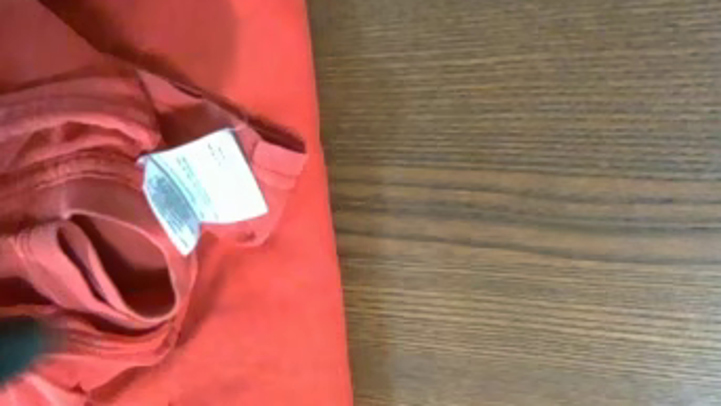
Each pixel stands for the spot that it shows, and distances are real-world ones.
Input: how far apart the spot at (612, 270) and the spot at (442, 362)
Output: About 74mm.
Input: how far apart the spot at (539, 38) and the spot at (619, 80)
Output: About 29mm.
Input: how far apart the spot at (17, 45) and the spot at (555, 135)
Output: About 197mm.
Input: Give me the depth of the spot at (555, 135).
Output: About 231mm.
